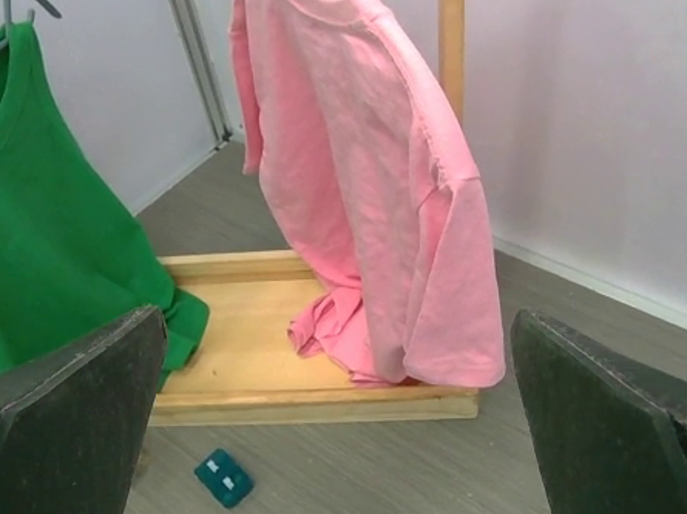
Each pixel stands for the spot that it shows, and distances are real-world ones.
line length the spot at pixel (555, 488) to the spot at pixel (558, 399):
2 cm
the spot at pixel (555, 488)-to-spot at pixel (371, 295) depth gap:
48 cm
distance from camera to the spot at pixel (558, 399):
12 cm
